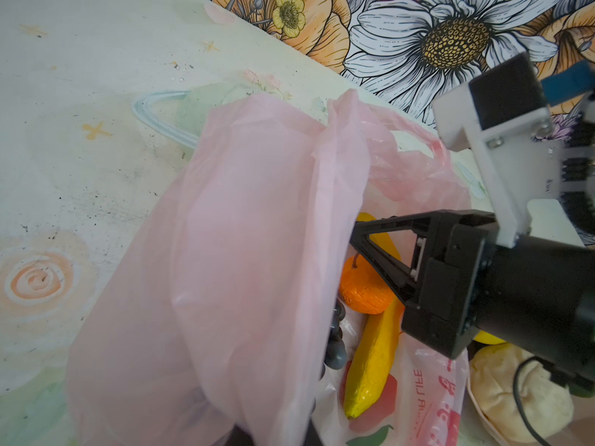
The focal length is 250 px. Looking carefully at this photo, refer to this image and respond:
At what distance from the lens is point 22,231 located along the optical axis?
6.33 inches

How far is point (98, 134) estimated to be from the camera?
0.22 metres

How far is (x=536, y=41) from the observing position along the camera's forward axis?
1.471 ft

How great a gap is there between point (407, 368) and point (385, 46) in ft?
1.57

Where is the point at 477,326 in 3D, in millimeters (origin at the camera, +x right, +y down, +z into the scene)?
(97, 53, 149)

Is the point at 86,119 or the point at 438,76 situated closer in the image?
the point at 86,119

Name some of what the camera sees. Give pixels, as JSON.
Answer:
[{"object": "plastic bag", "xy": [235, 250]}]

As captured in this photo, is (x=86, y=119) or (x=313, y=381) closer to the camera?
(x=313, y=381)

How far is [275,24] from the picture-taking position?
0.43 metres

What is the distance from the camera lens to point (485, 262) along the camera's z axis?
13.3 centimetres

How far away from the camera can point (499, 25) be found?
43.1 centimetres

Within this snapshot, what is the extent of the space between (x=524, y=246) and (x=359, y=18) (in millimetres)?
443

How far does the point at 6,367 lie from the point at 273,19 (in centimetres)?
52.5

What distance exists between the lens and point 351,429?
0.21 metres

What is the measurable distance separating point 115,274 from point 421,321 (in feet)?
0.61

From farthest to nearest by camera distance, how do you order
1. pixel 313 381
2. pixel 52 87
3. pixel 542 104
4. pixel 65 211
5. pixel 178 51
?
pixel 178 51, pixel 52 87, pixel 65 211, pixel 542 104, pixel 313 381

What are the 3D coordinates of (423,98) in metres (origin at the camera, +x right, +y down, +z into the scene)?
(0.254, -0.241, 0.534)

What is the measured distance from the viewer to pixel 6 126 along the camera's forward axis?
182 mm
